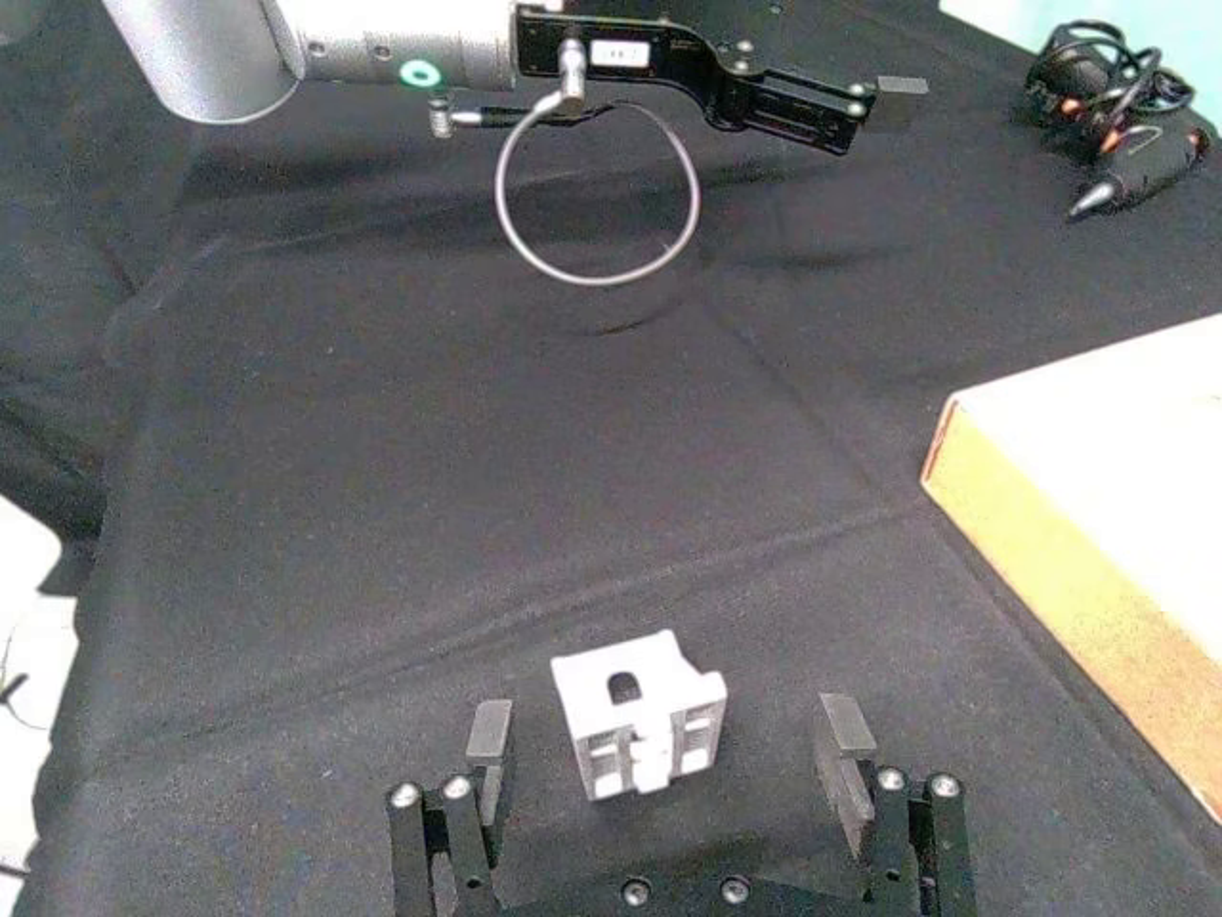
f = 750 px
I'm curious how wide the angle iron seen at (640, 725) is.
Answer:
Around 3.6 centimeters across.
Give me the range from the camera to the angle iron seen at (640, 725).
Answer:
That's 16.7 centimeters.
